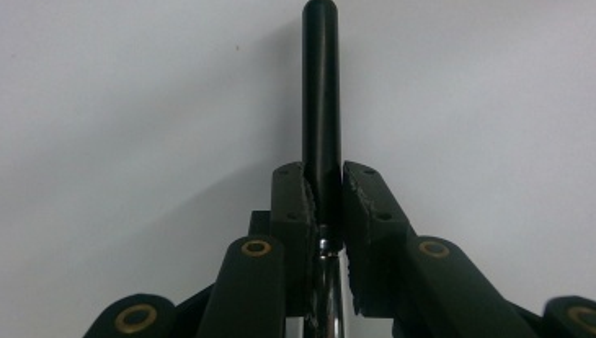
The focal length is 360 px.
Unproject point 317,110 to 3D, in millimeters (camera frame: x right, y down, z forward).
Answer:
(5, -15, 92)

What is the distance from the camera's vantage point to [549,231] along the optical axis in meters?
0.124

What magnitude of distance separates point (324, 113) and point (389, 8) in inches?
3.00

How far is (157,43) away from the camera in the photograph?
0.465 ft

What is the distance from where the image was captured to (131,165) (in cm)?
13.2

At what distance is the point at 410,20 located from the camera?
0.141 metres

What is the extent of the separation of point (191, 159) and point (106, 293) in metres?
0.056

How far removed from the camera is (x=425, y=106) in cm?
13.4

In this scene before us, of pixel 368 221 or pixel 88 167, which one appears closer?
pixel 368 221

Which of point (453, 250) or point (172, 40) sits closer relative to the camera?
point (453, 250)

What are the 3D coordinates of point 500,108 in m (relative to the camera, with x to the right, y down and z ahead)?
(0.076, -0.023, 0.133)

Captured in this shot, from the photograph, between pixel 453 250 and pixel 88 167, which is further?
pixel 88 167

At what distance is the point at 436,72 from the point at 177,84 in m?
0.101

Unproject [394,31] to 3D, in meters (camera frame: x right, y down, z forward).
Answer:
(0.038, -0.054, 0.140)

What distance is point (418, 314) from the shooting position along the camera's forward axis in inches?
2.47

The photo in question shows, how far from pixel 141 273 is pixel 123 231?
0.017 metres

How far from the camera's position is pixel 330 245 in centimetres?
8.8

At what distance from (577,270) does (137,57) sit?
0.179 metres

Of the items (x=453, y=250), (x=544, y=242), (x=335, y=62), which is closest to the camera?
(x=453, y=250)

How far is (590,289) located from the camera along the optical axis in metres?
0.120

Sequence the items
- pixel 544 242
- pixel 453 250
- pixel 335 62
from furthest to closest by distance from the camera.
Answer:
pixel 544 242
pixel 335 62
pixel 453 250

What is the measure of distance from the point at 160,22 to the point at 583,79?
0.166 meters

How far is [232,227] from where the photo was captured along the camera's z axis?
0.127 metres
